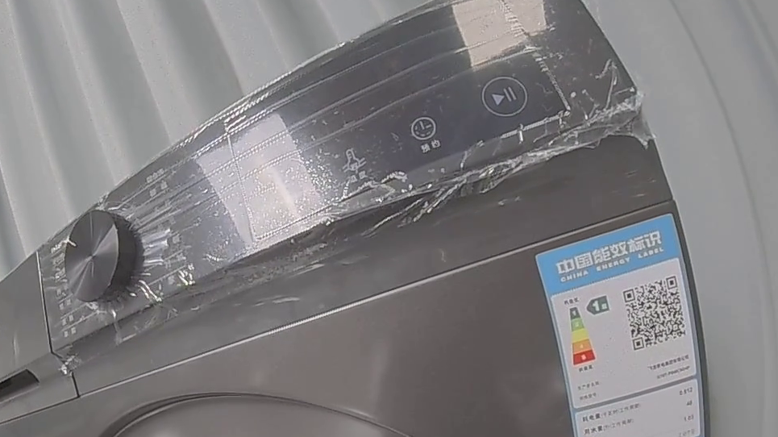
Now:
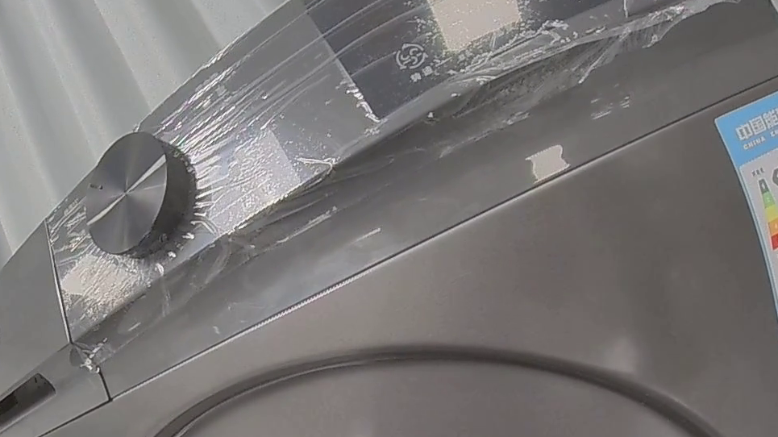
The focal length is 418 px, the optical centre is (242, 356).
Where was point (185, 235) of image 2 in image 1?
[131, 293]
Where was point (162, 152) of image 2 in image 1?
[116, 228]
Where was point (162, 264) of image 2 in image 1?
[115, 310]
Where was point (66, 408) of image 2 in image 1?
[46, 397]
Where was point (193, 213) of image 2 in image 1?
[139, 274]
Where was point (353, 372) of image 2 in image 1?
[241, 404]
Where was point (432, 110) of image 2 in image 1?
[294, 237]
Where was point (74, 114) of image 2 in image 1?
[81, 92]
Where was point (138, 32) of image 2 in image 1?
[148, 24]
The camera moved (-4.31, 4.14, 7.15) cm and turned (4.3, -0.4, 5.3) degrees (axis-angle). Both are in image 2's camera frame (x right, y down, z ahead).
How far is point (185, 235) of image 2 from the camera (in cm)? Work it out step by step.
Same point in image 1: (131, 293)
Lens distortion: small
Corrected for the turn = (131, 293) rotated by (-4.3, 0.4, -5.3) degrees = (131, 335)
Parallax in y = 335 − 235 = 100 px
Pixels from centre = 335 − 356 = -21 px
Depth = (focal length × move down − pixels from centre × move ahead) ÷ parallax = (418 × 4.14 − (-21) × 7.15) ÷ 100 = (1730.52 − (-150.15)) ÷ 100 = 1880.67 ÷ 100 = 18.8 cm
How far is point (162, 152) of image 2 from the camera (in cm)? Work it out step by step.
Same point in image 1: (116, 228)
Lens distortion: too large to triangulate
Estimated depth ≈ 17.4 cm
